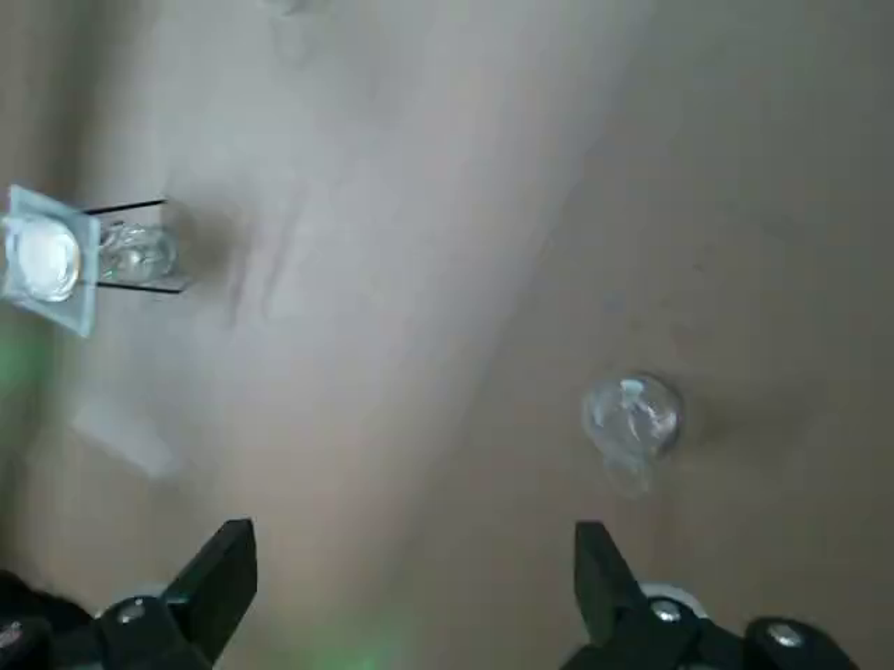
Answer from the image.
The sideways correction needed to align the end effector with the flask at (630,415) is 7 in to the right.
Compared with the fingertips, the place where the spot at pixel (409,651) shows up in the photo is lower.
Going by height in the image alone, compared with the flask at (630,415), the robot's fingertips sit lower.
